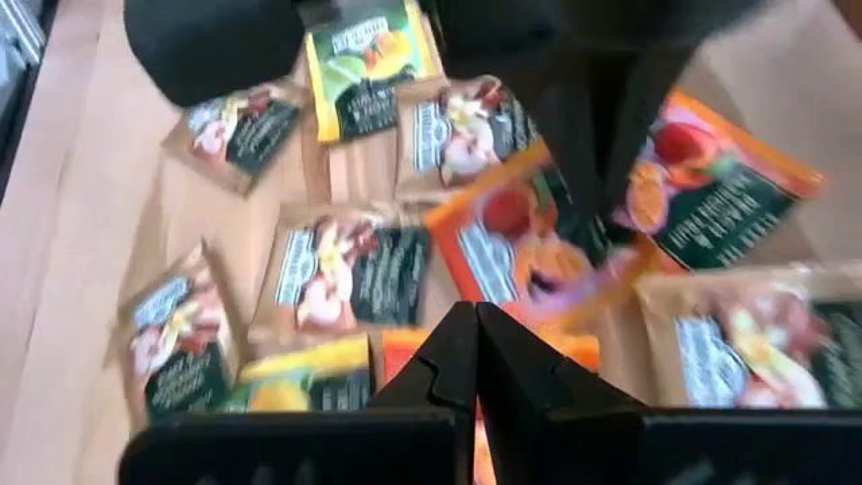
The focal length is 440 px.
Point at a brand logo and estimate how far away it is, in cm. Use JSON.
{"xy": [154, 310], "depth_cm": 20.7}
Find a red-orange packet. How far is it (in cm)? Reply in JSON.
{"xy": [717, 187], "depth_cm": 16.1}
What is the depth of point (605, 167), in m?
0.123
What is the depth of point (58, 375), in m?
0.213
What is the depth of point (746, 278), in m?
0.146
